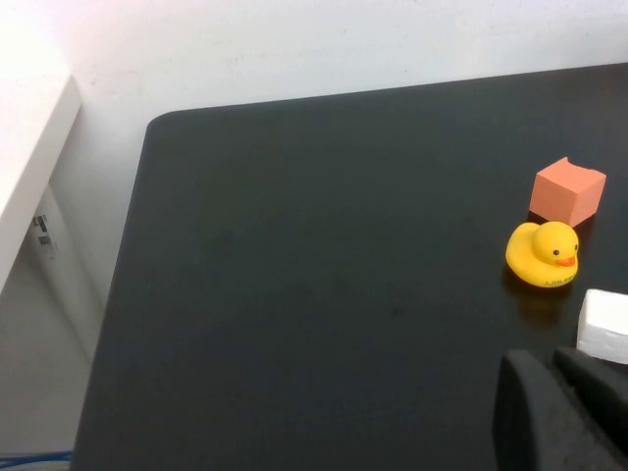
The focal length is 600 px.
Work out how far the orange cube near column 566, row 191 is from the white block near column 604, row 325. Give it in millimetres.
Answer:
Roughly 129 mm.
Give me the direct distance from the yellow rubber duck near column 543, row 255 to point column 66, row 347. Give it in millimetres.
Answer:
Around 684 mm.
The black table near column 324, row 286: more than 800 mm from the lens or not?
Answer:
no
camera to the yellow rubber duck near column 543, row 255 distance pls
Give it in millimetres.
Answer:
About 417 mm.
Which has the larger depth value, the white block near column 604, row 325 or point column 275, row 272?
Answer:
Looks like point column 275, row 272.
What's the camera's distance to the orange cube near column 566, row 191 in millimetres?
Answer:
It's roughly 461 mm from the lens.
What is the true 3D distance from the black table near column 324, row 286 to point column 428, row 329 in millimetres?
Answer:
Around 84 mm.
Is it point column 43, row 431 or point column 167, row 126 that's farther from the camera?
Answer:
That would be point column 43, row 431.
